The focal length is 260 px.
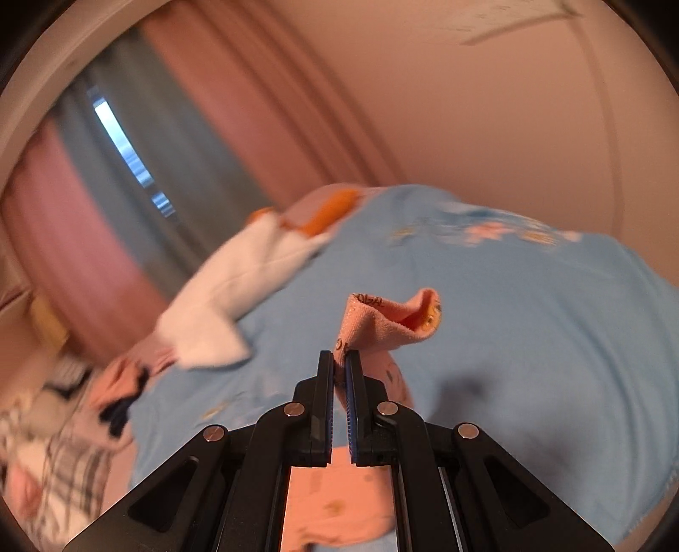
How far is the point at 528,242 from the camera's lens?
349 mm

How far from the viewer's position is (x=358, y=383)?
0.301 feet

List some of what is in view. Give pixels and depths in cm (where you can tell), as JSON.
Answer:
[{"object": "cuff", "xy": [382, 323]}, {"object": "white plush toy", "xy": [238, 293], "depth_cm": 62.6}]

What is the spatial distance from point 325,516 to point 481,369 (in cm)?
25.8

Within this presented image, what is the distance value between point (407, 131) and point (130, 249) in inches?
62.92

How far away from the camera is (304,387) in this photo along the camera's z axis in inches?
3.72

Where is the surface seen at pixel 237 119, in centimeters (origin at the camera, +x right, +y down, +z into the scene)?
(-52.3, -88.3, 106.0)

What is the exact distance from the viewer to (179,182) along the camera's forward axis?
1101mm

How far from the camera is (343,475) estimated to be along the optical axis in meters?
0.266

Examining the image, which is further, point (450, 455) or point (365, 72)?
point (365, 72)

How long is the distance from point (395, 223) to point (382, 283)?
16.9cm

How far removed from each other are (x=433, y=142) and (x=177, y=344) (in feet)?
4.016

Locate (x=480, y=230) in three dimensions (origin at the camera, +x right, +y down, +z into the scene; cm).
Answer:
(27.7, -12.1, 45.1)

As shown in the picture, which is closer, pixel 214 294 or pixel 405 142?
pixel 214 294

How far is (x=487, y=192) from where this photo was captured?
0.897 m

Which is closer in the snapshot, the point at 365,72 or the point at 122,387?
the point at 122,387

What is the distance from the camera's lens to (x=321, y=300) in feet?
1.817

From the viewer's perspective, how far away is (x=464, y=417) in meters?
0.242
